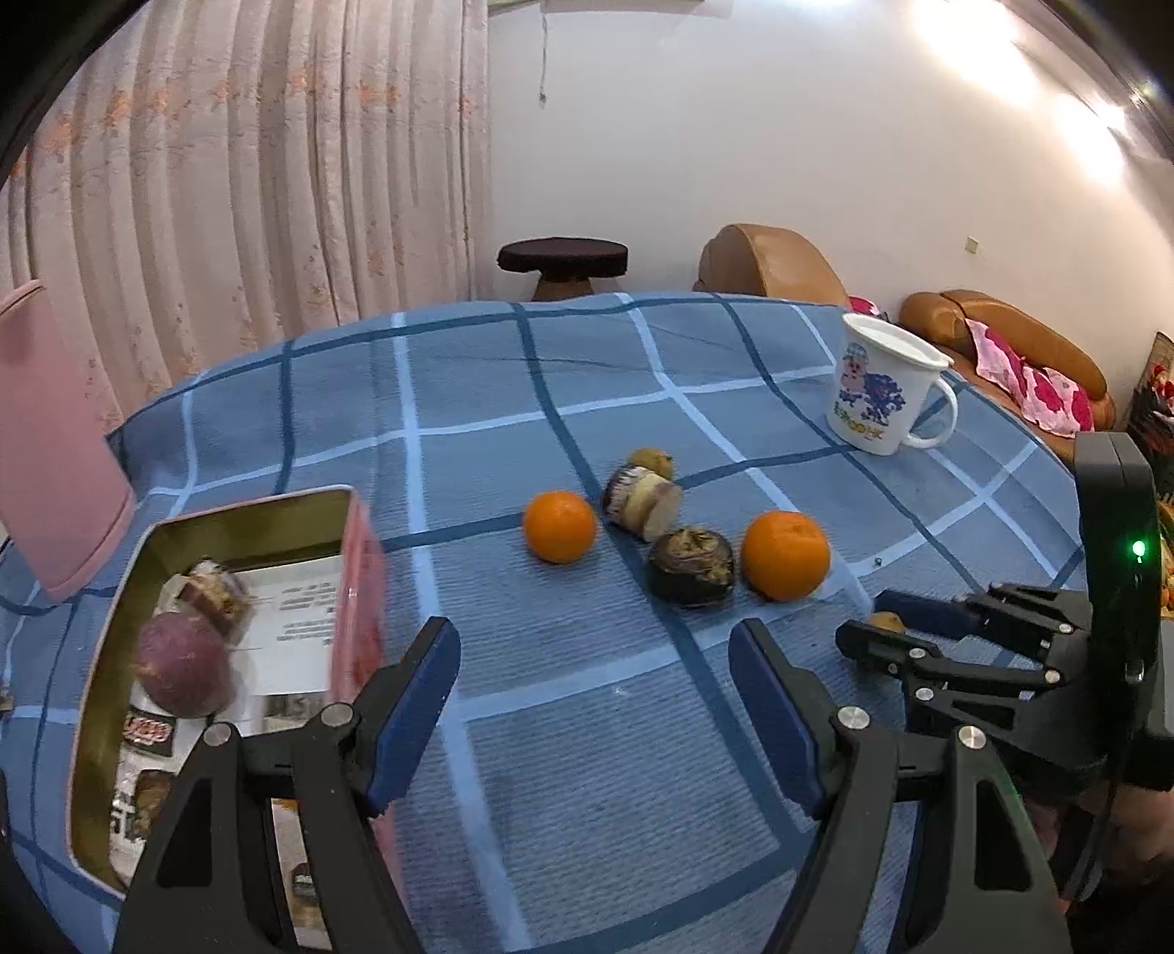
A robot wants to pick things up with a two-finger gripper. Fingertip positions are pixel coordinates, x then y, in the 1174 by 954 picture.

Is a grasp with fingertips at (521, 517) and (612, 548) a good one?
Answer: Yes

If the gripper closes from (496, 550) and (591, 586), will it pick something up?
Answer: No

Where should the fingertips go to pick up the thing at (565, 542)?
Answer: [[515, 565], [612, 541]]

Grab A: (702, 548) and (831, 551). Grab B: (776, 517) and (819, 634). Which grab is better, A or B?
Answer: B

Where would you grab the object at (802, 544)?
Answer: [[740, 522], [776, 625]]

